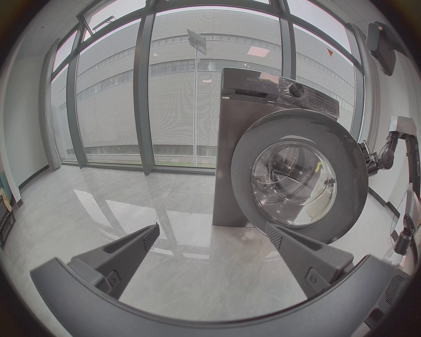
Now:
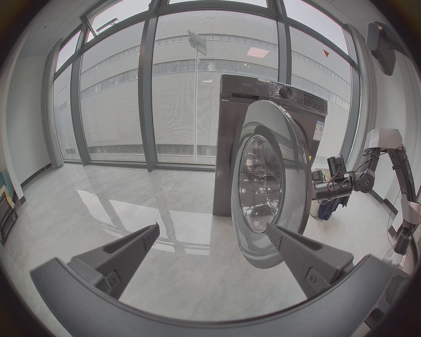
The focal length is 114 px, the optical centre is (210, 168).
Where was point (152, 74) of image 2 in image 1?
[150, 73]
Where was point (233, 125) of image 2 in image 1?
[236, 127]
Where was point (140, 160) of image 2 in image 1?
[136, 163]
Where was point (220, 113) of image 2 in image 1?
[221, 113]
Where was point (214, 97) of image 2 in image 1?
[214, 97]
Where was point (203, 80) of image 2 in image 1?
[202, 80]
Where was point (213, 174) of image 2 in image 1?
[213, 177]
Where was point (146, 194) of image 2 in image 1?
[142, 200]
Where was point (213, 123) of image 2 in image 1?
[213, 124]
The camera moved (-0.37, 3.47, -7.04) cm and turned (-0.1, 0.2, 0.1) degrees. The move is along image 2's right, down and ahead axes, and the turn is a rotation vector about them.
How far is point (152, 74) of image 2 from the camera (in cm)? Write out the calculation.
In image 1: (150, 73)
Lens distortion: too large to triangulate
Estimated depth ≈ 95.7 cm
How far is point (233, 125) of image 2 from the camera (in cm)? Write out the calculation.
In image 1: (236, 127)
Lens distortion: small
Without the rotation = (236, 127) rotated by (0.1, -0.2, -0.1) degrees = (236, 127)
Shift in x = 236 - 233 = 3 px, too small to triangulate
Estimated depth ≈ 49.1 cm
